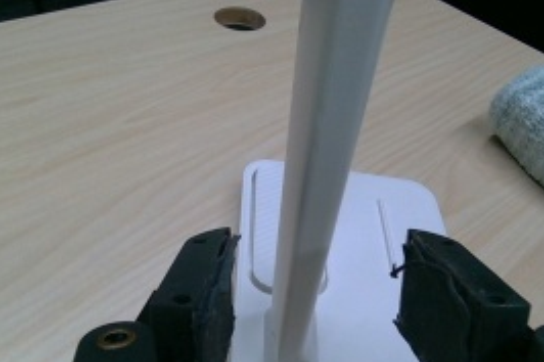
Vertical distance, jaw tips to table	106 millimeters
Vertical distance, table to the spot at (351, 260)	16 millimeters
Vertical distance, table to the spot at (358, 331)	16 millimeters
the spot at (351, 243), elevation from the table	16 millimeters
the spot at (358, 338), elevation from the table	16 millimeters
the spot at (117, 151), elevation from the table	0 millimeters
